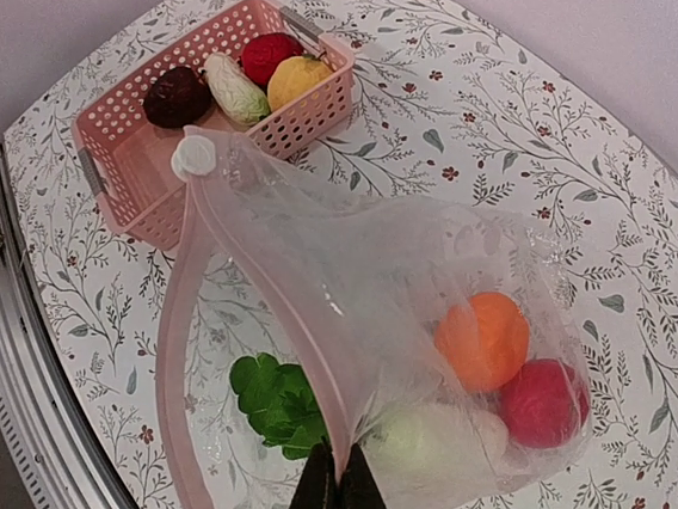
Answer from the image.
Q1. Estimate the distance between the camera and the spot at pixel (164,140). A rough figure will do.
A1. 468 millimetres.

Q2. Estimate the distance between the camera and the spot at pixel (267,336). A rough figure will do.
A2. 364 millimetres.

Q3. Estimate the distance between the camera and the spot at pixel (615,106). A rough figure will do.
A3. 416 millimetres.

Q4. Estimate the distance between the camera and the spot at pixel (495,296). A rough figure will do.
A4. 307 millimetres.

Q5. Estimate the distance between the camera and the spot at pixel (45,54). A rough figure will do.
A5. 554 millimetres.

